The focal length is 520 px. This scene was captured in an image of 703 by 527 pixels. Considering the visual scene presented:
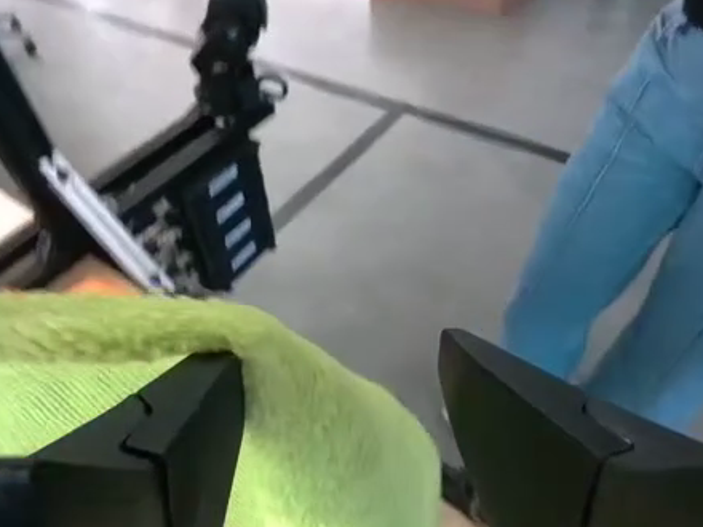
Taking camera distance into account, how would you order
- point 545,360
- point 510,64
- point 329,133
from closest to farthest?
point 545,360 → point 329,133 → point 510,64

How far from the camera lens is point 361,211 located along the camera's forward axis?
177.1 cm

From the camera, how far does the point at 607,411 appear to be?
0.239 feet

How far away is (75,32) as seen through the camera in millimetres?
2968

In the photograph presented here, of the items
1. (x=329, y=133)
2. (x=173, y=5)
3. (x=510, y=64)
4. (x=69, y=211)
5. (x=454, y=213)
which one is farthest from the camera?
(x=173, y=5)

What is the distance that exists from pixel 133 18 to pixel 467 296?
2.77 m

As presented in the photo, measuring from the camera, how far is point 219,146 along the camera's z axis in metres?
0.59

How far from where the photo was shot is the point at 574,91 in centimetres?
220.1

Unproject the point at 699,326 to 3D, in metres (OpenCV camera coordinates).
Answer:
(0.466, 0.085, 0.735)

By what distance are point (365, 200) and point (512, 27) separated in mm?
1449

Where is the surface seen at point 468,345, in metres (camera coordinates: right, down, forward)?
(0.021, 0.015, 0.098)

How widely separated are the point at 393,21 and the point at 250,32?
2446 millimetres

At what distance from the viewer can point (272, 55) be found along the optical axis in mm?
2609

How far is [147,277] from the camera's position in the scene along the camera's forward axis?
0.46 m

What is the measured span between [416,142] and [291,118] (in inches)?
21.83

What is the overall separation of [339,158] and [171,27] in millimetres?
1669

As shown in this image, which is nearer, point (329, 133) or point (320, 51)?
point (329, 133)

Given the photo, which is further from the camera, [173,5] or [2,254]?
[173,5]

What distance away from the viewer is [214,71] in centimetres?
57.7

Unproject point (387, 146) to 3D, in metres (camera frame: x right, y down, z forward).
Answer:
(0.133, -0.454, 2.023)

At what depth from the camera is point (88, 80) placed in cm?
254.7

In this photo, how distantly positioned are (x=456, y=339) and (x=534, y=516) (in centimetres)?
3.5
